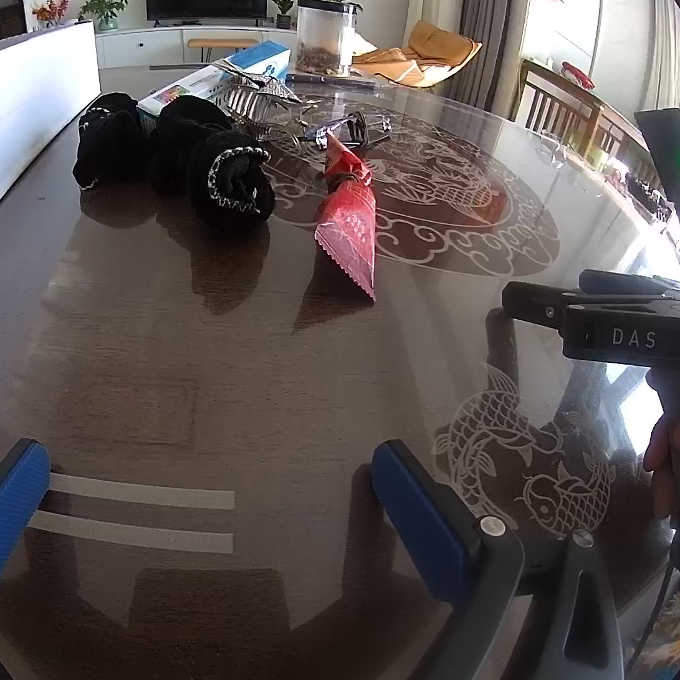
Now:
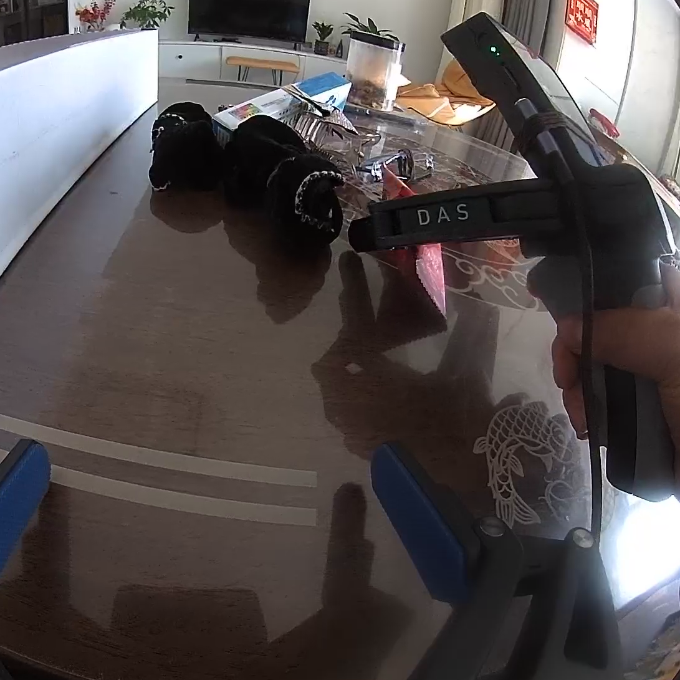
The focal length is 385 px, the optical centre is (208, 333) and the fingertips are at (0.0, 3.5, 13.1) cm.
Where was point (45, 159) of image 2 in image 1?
out of view
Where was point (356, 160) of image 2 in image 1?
[299, 130]
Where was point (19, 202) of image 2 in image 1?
out of view
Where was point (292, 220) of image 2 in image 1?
[209, 206]
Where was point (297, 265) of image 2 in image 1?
[229, 250]
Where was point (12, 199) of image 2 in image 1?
out of view
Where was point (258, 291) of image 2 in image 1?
[193, 283]
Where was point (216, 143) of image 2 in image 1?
[142, 132]
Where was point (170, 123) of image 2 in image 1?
[95, 117]
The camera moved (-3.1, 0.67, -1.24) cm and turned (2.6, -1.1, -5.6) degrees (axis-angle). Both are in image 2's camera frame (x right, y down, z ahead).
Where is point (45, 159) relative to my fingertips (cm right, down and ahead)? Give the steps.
Match in image 1: out of view, so can't triangulate
Depth ≈ 20.0 cm
Right of the camera ≈ -9.9 cm
Down from the camera ≈ -10.5 cm
From the fingertips = (right, down, depth) - fingertips = (-9.9, -10.5, 20.0) - (0.0, 3.5, 13.1) = (-9.9, -14.0, 6.9) cm
Would the fingertips close on that exact spot? no
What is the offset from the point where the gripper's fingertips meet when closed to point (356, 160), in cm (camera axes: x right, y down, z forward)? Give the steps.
Match in image 1: (299, 130)
Lens distortion: too large to triangulate
Depth ≈ 25.8 cm
Right of the camera ≈ 11.3 cm
Down from the camera ≈ -13.2 cm
From the fingertips = (right, down, depth) - fingertips = (11.3, -13.2, 25.8) - (0.0, 3.5, 13.1) = (11.3, -16.7, 12.7) cm
Would the fingertips close on that exact spot? no
